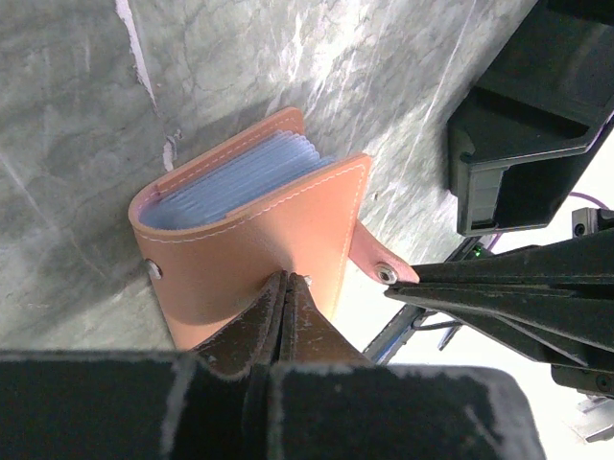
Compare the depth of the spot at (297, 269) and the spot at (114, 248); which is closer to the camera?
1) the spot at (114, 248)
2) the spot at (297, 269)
1) the spot at (114, 248)
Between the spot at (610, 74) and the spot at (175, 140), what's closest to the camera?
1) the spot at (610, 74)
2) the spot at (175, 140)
2) the spot at (175, 140)
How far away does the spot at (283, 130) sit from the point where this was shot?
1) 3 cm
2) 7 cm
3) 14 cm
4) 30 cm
3) 14 cm
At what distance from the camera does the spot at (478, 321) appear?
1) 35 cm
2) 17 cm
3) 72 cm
2) 17 cm
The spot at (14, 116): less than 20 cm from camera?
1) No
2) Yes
2) Yes
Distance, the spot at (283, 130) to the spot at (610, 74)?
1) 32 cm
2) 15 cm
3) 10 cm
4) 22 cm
4) 22 cm
